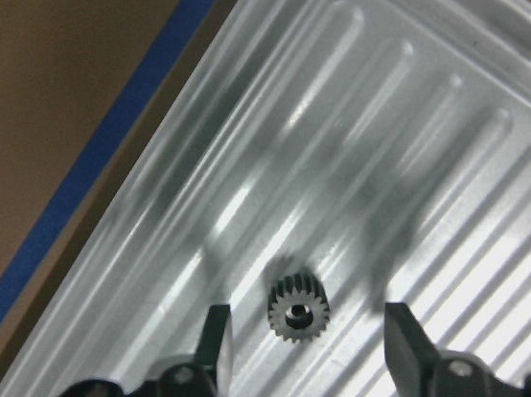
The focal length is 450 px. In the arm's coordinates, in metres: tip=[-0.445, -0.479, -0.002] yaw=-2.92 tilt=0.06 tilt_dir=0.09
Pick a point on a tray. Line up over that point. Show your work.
Tray: pixel (427, 128)
Where the gripper would land: (306, 327)
Gap right in the picture ≈ 0.042 m
Gap up in the picture ≈ 0.071 m
Picture right, in the arm's axes = (cos(yaw), sin(yaw)) = (cos(-2.92), sin(-2.92)) = (-0.976, -0.220)
Picture up, in the arm's axes = (-sin(yaw), cos(yaw)) = (0.220, -0.976)
Move = gap right × picture right + gap up × picture up = 0.042 × (-0.976, -0.220) + 0.071 × (0.220, -0.976) = (-0.025, -0.079) m
Goal = tip + move = (-0.445, -0.479) + (-0.025, -0.079) = (-0.470, -0.558) m
Distance to move = √((-0.025)² + (-0.079)²) = 0.083 m
Lined up before moving (within 0.02 m)? 0.083 ≥ 0.02, so no
